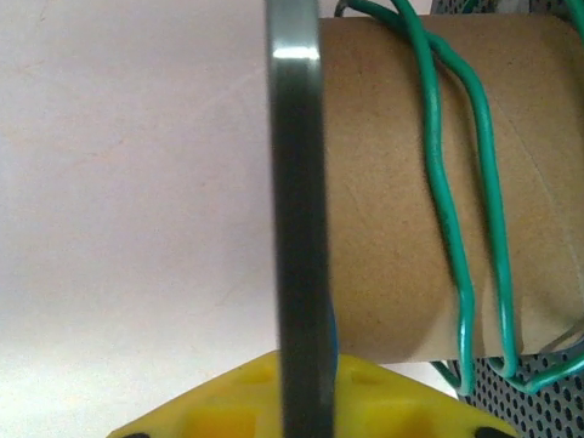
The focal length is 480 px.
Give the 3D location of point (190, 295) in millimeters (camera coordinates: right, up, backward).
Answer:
(-48, -36, -230)

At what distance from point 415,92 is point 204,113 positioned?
0.457 feet

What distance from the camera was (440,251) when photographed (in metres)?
0.103

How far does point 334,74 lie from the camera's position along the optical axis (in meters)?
0.102

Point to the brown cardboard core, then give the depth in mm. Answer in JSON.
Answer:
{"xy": [378, 216], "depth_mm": 101}

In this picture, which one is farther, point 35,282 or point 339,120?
point 35,282

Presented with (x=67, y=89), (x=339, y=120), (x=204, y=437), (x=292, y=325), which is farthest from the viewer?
(x=67, y=89)

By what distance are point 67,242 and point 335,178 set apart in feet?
0.561

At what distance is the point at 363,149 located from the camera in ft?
0.327

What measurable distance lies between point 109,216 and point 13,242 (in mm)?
46

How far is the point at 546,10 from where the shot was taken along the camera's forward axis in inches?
4.52

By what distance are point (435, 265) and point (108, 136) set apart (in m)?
0.172

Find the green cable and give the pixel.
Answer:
(435, 143)

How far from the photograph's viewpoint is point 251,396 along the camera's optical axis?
76 millimetres

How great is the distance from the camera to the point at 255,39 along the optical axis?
0.218 m

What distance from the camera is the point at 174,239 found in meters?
0.227

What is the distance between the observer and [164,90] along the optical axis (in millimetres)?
220

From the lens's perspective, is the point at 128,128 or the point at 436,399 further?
the point at 128,128

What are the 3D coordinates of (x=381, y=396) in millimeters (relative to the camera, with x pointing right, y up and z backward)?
(14, -27, -74)
